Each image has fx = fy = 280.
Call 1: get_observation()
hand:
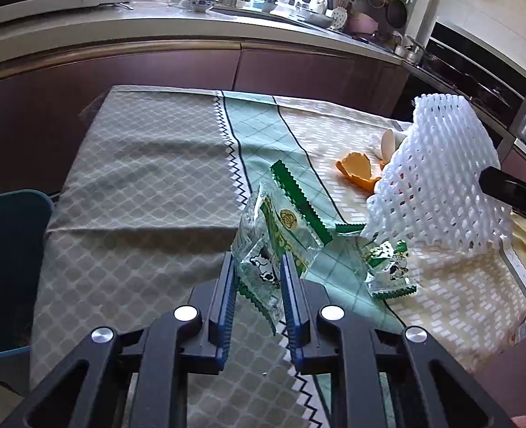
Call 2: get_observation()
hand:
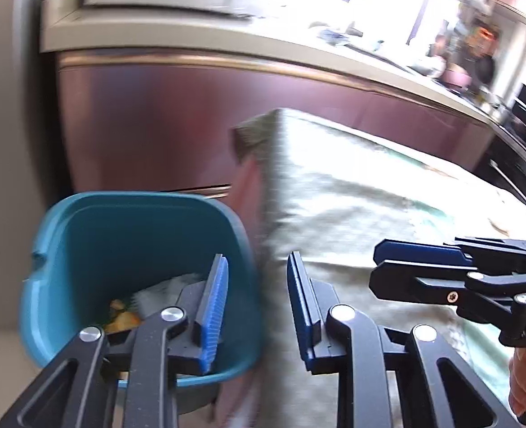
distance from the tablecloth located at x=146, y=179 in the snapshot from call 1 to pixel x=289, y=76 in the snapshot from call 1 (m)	0.758
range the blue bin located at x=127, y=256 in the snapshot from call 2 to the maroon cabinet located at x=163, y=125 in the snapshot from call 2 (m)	0.278
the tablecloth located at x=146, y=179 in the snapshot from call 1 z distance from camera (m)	0.222
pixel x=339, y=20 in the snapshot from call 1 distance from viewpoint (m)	1.448
